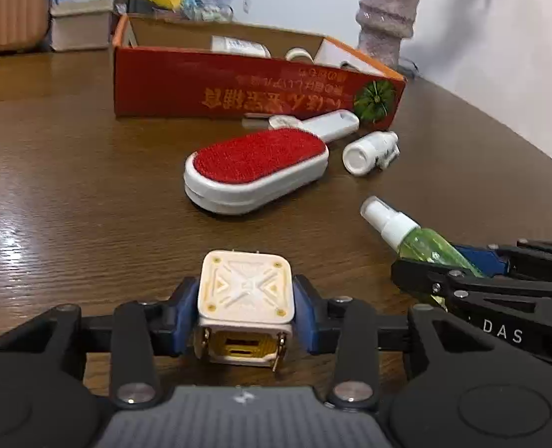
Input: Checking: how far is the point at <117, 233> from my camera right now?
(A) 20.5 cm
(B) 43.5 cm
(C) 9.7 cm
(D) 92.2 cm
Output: A
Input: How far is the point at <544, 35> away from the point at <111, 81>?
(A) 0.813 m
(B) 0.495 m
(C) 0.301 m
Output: A
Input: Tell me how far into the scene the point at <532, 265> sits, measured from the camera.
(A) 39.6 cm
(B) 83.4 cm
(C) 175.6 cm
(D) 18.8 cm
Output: D
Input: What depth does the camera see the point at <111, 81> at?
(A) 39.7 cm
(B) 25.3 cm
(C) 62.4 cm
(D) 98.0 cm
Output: A
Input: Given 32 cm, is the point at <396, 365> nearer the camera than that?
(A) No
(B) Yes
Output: B
